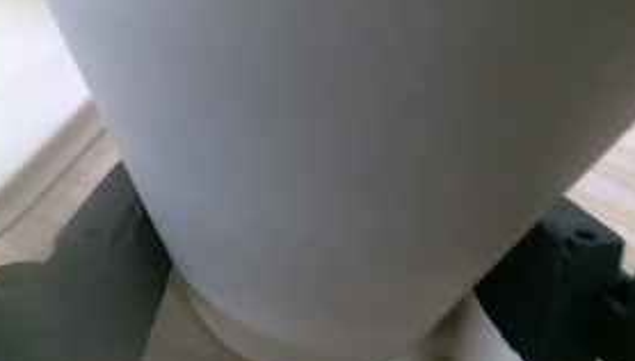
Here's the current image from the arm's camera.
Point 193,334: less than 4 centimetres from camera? Nope
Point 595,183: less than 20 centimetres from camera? Yep
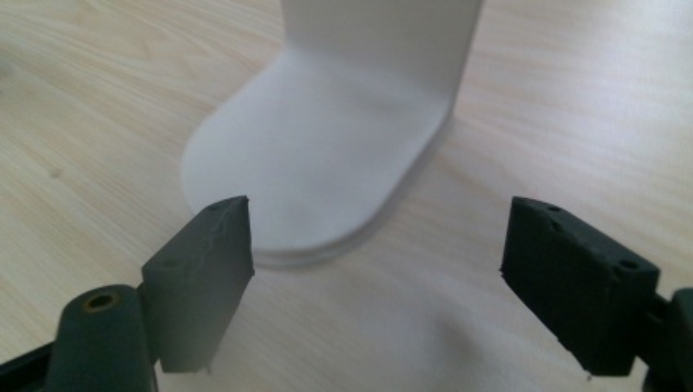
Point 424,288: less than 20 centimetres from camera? Yep
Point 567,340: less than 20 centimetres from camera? Yep
